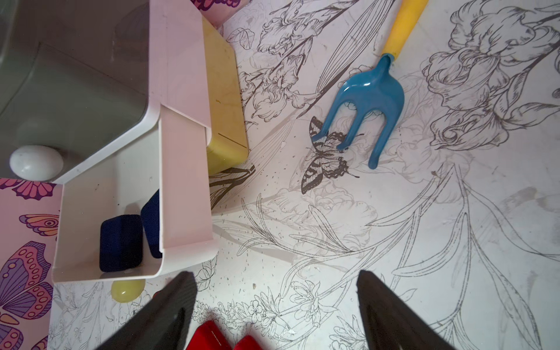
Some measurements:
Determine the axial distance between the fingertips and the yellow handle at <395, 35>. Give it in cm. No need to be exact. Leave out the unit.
18
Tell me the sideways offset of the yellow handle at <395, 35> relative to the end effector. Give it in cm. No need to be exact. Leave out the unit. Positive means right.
+12
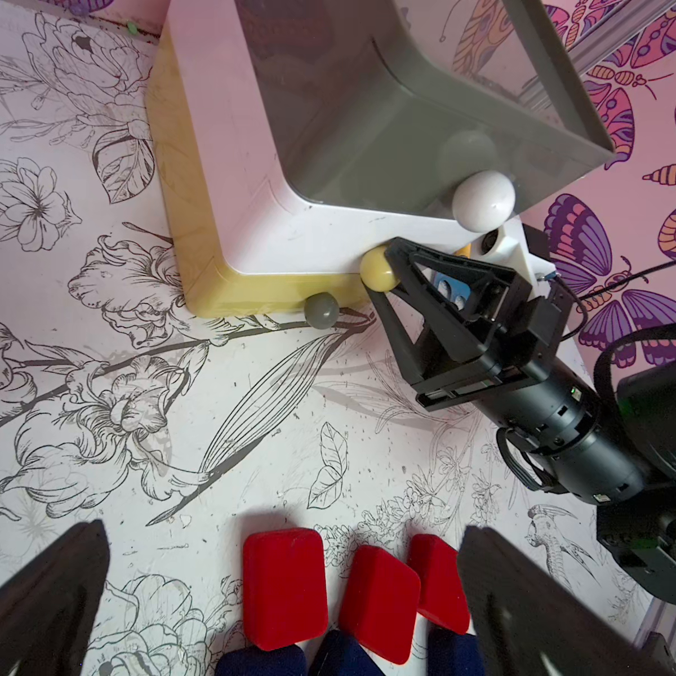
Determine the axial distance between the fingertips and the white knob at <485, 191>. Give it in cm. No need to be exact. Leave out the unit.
13
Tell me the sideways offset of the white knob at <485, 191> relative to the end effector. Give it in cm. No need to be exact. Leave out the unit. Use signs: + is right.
+10
